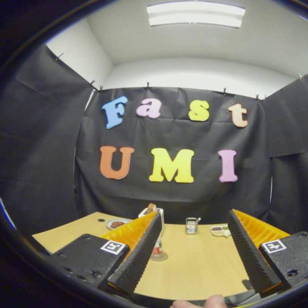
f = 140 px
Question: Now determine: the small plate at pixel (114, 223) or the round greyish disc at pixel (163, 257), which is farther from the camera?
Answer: small plate

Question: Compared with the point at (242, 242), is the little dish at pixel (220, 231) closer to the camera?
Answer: No.

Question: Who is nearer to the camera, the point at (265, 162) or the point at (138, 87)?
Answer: point at (265, 162)

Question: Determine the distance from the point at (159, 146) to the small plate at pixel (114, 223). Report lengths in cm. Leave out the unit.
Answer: 77.6

